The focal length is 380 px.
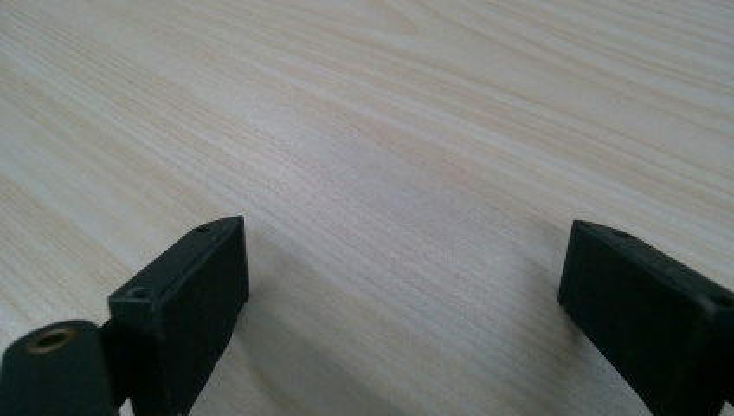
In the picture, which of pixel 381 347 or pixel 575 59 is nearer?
pixel 381 347

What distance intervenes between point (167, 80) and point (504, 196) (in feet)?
0.42

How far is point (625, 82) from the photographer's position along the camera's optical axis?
0.456 feet

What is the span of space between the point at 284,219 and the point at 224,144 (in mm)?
36

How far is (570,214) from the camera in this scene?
11.3cm

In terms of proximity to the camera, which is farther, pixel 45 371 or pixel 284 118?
pixel 284 118

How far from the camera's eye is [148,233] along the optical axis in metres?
0.11

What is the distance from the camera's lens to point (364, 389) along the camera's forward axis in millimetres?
91

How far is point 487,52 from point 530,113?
0.107ft

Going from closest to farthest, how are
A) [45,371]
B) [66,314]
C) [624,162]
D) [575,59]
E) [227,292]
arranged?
[45,371] → [227,292] → [66,314] → [624,162] → [575,59]

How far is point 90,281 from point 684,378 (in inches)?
5.22

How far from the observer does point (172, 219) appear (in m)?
0.11

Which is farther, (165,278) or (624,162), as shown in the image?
(624,162)

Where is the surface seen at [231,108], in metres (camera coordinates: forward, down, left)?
(0.133, -0.035, 0.048)

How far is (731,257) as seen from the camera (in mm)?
107

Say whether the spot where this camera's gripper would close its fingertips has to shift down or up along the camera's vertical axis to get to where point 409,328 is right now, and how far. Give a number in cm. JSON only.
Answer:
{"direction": "down", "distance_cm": 2.5}

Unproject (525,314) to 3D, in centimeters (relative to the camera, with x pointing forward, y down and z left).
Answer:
(9.9, 2.8, -4.2)

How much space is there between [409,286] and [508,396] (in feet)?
0.12

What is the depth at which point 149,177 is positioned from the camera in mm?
119

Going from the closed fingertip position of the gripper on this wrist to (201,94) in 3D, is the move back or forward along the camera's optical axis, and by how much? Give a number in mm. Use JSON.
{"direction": "forward", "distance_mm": 24}

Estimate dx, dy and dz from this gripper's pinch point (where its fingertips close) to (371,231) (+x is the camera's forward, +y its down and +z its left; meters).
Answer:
(-0.002, 0.000, 0.007)

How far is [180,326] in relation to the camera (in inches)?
2.41

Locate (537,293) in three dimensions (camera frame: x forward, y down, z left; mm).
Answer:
(102, 23, -47)

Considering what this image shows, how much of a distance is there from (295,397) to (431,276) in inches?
1.83

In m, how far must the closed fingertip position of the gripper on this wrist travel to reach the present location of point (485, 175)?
0.03

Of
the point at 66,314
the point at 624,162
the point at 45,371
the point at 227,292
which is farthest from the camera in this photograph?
the point at 624,162

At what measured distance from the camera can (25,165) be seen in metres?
0.12
